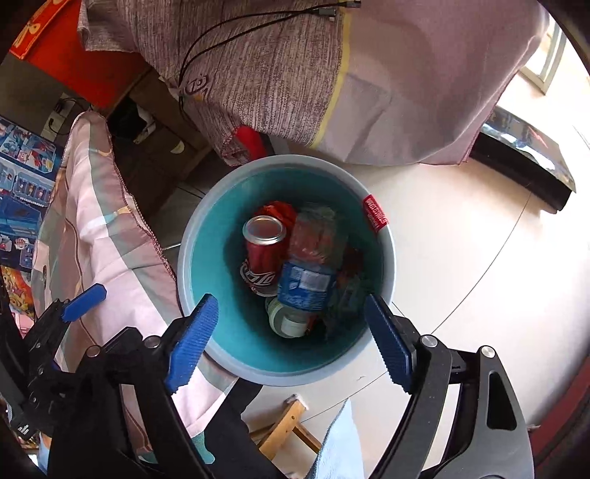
Say the depth of the spot at 294,87.
Answer: 8.7 inches
Could you estimate how much farther the spot at 351,187 is from the camera than the spot at 391,264?
Answer: 1.1 inches
Could you figure out which of the spot at 196,378 and the spot at 249,233 is farther away?
Answer: the spot at 249,233
Depth to the spot at 115,230, please.
Answer: 8.7 inches
How far is the spot at 312,375 from where the picture was taken?
Answer: 6.9 inches
